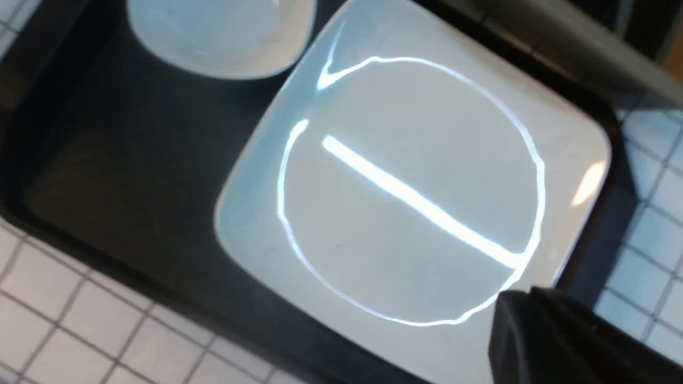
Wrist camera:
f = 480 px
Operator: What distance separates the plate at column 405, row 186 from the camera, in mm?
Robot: 365 mm
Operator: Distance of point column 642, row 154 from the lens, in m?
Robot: 0.407 m
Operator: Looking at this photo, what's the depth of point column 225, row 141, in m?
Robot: 0.355 m
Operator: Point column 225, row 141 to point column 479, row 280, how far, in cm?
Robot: 21.4 cm
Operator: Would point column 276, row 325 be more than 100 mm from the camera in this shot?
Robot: yes
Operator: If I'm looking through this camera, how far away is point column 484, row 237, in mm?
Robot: 367 mm
